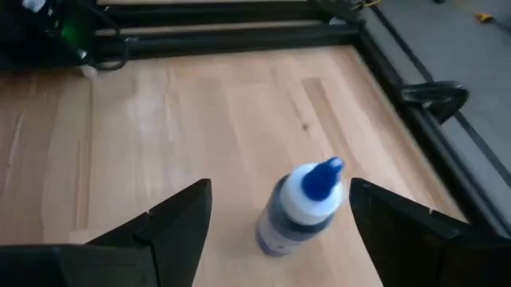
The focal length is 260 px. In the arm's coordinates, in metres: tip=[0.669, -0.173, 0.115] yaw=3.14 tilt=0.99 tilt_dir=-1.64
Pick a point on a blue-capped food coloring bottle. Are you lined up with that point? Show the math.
Blue-capped food coloring bottle: pixel (301, 206)
Spot straight below the gripper: (271, 221)
Error right in the picture: about 0.010 m
Error up in the picture: about -0.002 m
Picture right, in the arm's axes = (cos(yaw), sin(yaw)) = (cos(3.14), sin(3.14)) = (-1.000, 0.002)
Picture up, in the arm's axes = (-sin(yaw), cos(yaw)) = (-0.002, -1.000)
Move = error right * picture right + error up * picture up = 0.010 * (-1.000, 0.002) + (-0.002) * (-0.002, -1.000) = (-0.010, 0.002) m
New position = tip + move = (0.669, -0.173) + (-0.010, 0.002) = (0.659, -0.171) m
Distance to move = sqrt((-0.010)^2 + 0.002^2) = 0.010 m
Lined up (within 0.02 m)? 0.010 < 0.02, so yes
